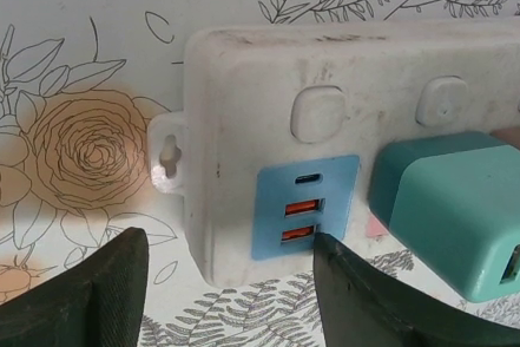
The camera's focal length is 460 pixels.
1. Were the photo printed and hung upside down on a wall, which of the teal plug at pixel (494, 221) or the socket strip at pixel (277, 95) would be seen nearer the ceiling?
The teal plug
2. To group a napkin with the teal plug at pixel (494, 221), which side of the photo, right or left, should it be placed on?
Right
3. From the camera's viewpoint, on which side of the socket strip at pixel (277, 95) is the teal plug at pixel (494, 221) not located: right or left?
Left
